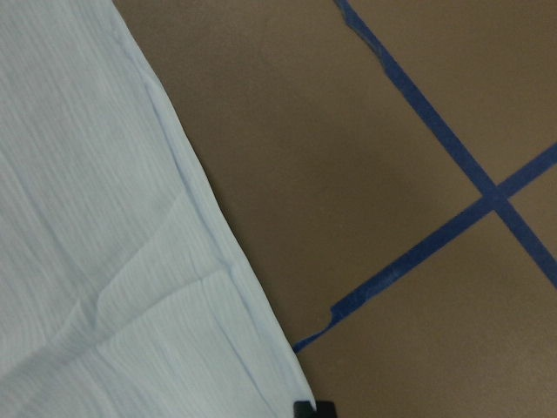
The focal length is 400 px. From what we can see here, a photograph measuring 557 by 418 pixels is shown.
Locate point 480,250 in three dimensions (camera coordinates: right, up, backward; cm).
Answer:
(11.9, -2.5, -23.9)

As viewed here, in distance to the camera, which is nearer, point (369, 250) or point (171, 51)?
point (369, 250)

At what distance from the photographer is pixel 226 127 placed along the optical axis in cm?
25.7

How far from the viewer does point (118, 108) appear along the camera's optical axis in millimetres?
262

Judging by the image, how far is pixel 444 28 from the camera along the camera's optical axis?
252 mm

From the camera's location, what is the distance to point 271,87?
0.257m

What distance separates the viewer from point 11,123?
266 mm

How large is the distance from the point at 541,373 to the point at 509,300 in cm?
4.4

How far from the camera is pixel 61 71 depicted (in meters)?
0.267

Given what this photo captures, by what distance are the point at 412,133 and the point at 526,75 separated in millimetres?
77

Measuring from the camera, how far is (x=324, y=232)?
0.247 m

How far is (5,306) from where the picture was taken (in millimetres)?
256

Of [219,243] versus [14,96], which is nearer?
[219,243]

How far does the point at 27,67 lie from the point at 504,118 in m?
0.309

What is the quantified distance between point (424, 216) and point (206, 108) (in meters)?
0.152

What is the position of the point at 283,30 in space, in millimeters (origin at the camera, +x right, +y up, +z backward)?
(2, 115, -260)

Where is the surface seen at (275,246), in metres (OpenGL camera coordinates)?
(-0.003, -0.024, -0.248)

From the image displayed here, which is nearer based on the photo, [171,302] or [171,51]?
[171,302]

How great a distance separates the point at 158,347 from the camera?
243mm

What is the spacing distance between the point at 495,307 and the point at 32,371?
11.17 inches

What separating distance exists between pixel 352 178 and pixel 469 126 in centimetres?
7.7
